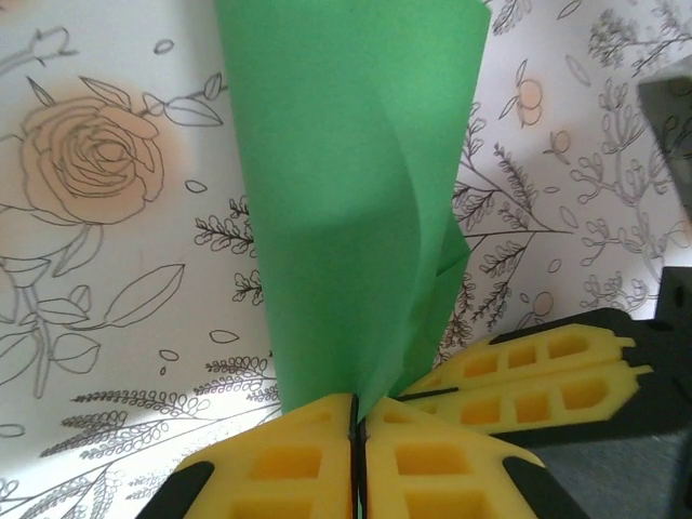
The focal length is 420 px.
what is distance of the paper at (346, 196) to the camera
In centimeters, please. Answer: 9.8cm
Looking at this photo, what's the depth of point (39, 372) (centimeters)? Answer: 9.0cm
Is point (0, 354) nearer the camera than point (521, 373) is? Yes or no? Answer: Yes
